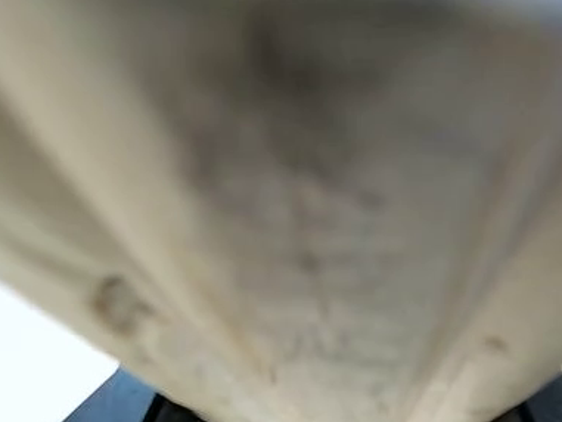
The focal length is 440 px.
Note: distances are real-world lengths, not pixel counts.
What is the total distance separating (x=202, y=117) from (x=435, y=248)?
32 mm

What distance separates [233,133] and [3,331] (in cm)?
31.6

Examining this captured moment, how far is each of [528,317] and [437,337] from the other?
0.038 ft

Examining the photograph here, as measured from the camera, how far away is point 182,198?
5.5cm

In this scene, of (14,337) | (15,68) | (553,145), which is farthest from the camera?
(14,337)

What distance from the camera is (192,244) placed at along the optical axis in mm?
66

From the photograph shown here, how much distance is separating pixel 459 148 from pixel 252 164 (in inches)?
0.92

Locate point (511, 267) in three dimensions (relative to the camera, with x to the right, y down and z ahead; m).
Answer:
(0.027, 0.007, 0.049)

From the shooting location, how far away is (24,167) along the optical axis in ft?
0.229

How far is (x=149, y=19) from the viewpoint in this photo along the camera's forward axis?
6.5 cm

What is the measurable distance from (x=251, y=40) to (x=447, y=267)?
38 millimetres

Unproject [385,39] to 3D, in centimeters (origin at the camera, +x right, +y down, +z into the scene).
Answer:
(1.3, -2.2, 5.8)

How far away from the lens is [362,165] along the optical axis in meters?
0.050

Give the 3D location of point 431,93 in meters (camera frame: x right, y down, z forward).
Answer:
(0.016, -0.013, 0.048)

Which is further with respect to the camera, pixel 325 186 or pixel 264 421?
pixel 264 421

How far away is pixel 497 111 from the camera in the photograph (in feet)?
0.155

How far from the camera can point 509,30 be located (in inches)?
2.20

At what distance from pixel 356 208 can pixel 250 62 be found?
0.077 ft

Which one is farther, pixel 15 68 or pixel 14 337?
pixel 14 337

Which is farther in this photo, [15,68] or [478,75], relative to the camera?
[15,68]

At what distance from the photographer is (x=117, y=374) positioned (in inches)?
2.78

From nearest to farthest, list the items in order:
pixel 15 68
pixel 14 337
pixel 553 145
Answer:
pixel 553 145 < pixel 15 68 < pixel 14 337

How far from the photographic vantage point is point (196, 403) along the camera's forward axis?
6.4 centimetres
